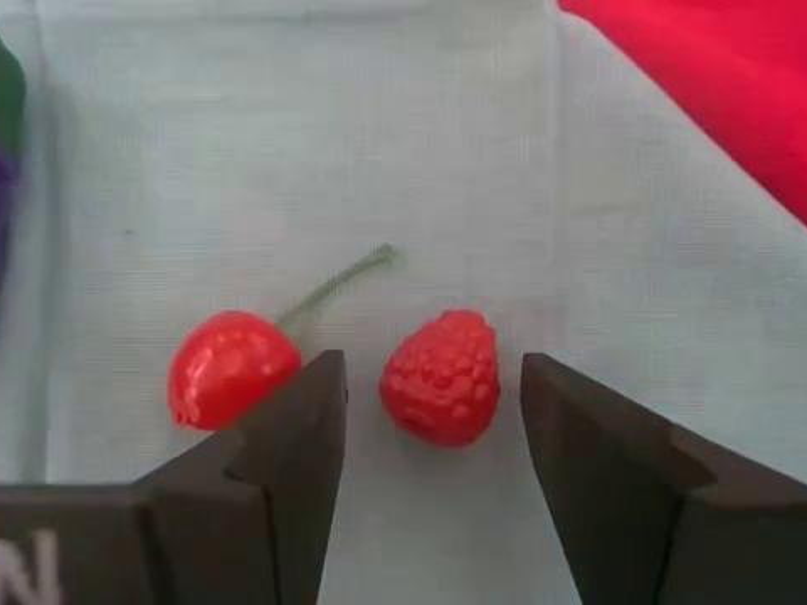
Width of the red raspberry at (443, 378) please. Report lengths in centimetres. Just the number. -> 2.1
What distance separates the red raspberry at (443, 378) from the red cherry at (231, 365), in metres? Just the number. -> 0.038
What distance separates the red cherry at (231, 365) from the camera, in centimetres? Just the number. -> 9.9
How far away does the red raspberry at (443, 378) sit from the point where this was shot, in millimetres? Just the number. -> 98
